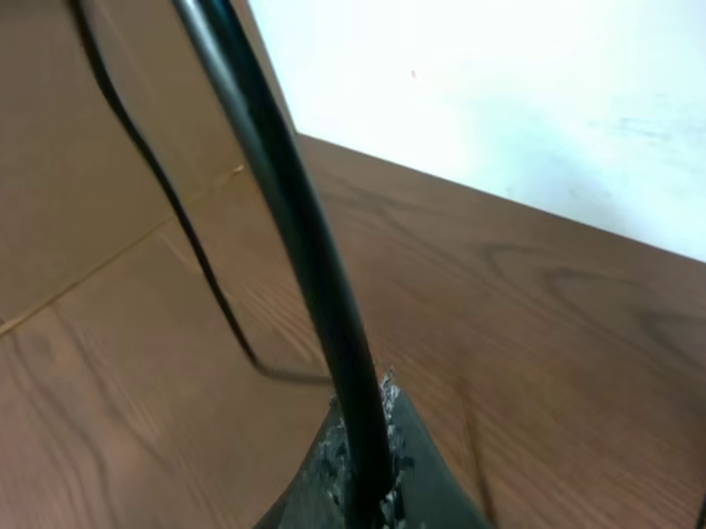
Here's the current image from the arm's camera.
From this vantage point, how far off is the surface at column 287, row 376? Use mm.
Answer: 550 mm
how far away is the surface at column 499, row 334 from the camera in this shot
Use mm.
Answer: 517 mm
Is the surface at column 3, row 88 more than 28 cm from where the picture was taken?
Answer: Yes
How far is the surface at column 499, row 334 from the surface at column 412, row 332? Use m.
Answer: 0.096 m
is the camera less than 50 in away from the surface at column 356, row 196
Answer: Yes
